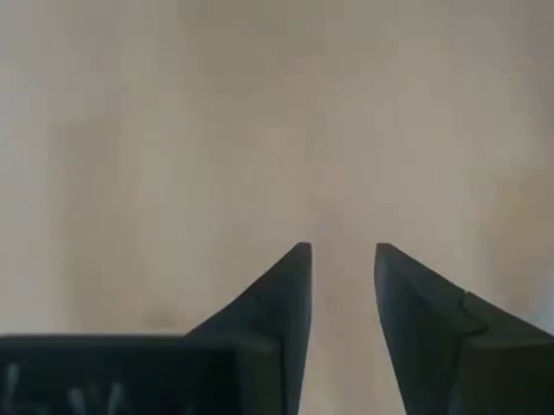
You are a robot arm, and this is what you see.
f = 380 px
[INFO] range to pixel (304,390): 0.195 m.
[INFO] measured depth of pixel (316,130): 0.220 m.
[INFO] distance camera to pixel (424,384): 0.069 m.
